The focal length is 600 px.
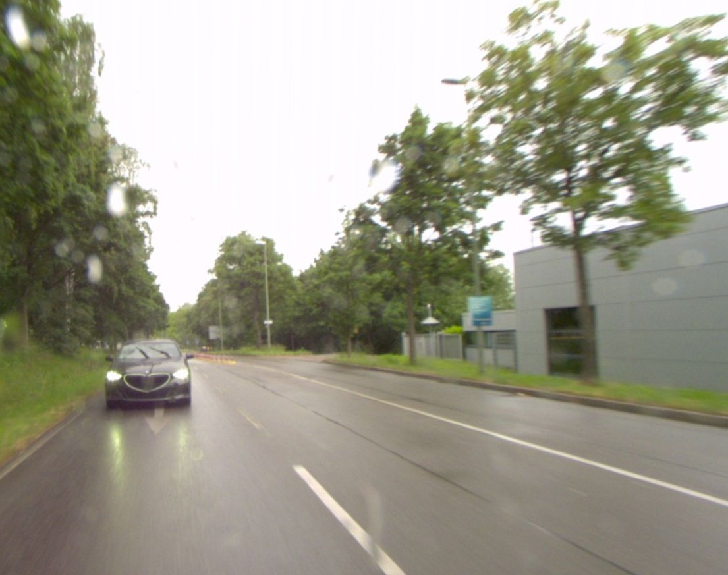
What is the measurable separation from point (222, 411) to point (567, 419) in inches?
255

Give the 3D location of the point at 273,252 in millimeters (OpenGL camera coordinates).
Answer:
(-8217, 3101, -52511)

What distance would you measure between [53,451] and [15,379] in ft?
34.8

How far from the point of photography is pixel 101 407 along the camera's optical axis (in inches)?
499

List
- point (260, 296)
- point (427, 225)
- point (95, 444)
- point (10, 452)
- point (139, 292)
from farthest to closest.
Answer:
1. point (260, 296)
2. point (139, 292)
3. point (427, 225)
4. point (95, 444)
5. point (10, 452)

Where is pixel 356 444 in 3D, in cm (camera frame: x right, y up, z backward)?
(-19, -230, -902)

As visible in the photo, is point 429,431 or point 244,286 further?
point 244,286

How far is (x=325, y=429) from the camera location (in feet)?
33.9

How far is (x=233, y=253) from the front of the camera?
51000 mm

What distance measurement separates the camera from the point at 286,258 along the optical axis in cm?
5275

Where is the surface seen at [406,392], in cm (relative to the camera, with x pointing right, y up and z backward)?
(91, -277, -1666)

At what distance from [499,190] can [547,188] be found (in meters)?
1.61

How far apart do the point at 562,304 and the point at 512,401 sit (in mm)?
14516

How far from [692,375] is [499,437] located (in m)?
15.1

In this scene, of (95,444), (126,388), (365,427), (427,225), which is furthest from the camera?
(427,225)

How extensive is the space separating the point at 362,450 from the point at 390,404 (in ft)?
18.1

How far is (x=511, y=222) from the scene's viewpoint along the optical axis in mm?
24877

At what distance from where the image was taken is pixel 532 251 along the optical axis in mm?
30092

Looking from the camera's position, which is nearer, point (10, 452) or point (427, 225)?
point (10, 452)

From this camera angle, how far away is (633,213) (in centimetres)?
1385

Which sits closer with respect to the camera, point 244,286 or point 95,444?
point 95,444

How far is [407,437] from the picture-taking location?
31.6 feet

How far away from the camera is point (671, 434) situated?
10.7 m
